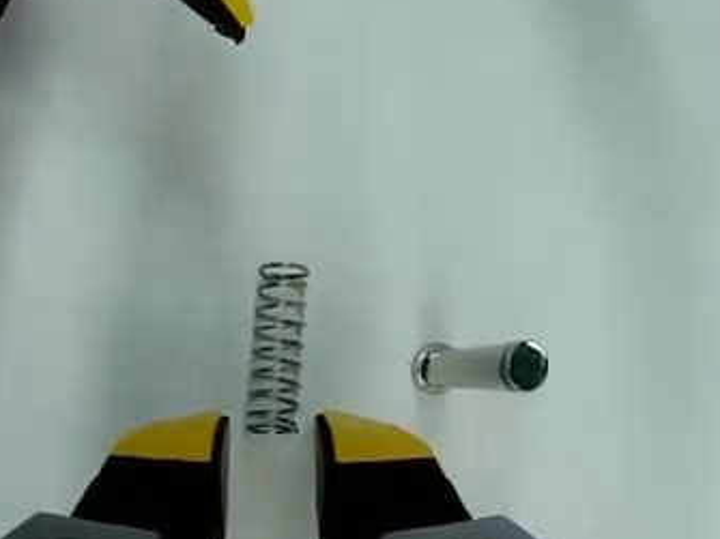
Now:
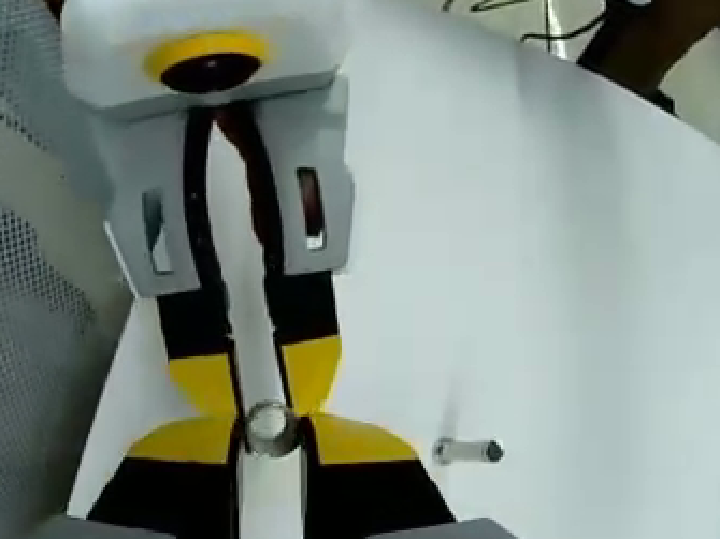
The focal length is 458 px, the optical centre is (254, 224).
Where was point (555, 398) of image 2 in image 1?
[602, 258]
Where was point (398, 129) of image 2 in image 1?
out of view
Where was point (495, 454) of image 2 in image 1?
[527, 371]
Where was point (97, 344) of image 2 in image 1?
out of view
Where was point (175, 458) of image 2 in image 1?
on the gripper
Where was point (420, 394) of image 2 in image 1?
[370, 271]
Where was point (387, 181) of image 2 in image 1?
out of view
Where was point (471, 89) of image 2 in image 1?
out of view
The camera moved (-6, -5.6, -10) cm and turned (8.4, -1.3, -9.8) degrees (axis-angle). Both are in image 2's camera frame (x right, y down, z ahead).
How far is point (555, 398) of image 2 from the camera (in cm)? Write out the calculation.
Match in image 1: (602, 258)
Lens distortion: too large to triangulate
Depth ~ 23.9 cm
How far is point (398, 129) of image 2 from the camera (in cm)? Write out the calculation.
Match in image 1: out of view, so can't triangulate
Depth ~ 33.0 cm
